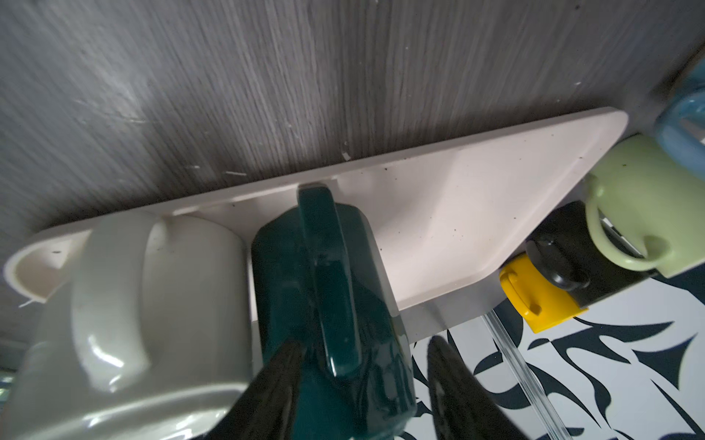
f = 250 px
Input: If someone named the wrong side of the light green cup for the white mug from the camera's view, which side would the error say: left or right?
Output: right
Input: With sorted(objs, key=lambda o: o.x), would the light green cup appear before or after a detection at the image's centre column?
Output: after
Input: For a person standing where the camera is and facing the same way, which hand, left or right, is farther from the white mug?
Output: right
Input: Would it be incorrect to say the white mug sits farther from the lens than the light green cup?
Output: yes
